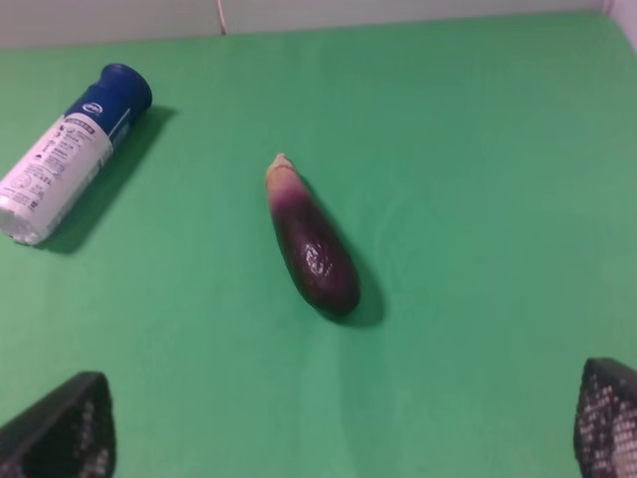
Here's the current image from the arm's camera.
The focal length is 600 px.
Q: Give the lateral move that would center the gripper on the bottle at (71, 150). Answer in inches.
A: left: 7.5 inches
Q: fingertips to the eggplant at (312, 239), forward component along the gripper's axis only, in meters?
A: 0.273 meters
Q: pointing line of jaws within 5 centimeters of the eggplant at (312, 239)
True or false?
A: false
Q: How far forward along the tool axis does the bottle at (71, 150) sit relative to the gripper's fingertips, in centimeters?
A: 35.4 centimeters
